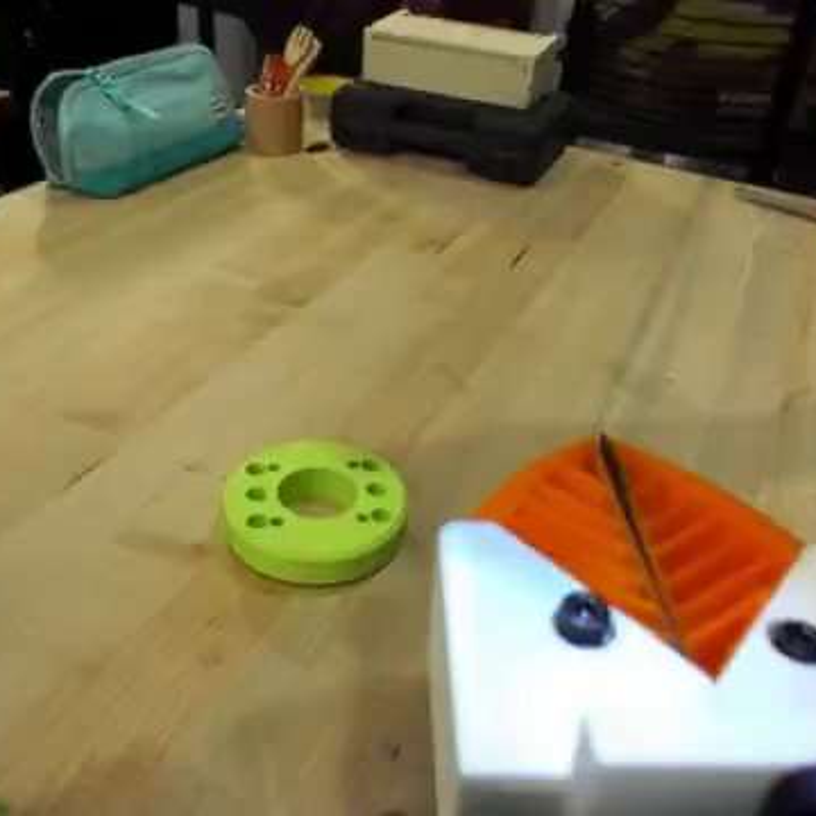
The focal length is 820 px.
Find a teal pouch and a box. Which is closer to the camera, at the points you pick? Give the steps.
Teal pouch: pixel (139, 114), depth ≈ 75.8 cm
Box: pixel (465, 57), depth ≈ 85.3 cm
Depths: 75.8 < 85.3
Answer: teal pouch
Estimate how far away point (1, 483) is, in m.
0.416
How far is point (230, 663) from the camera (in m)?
0.339
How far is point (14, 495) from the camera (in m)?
0.409
